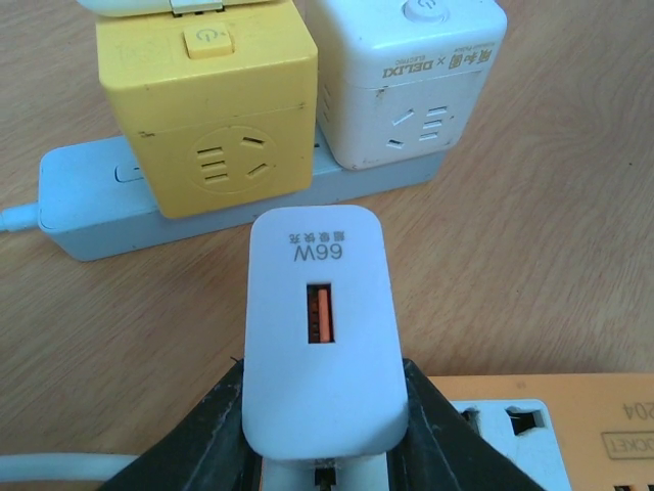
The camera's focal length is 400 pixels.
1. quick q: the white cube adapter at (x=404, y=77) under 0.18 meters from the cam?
yes
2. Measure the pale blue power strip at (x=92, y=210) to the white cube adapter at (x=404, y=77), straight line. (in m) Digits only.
0.123
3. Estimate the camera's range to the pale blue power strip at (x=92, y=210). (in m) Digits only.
0.150
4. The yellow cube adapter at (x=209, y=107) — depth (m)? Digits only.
0.114
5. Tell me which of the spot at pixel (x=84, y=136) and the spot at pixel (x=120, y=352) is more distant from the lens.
spot at pixel (x=84, y=136)
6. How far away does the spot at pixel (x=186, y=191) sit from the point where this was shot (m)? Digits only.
0.140
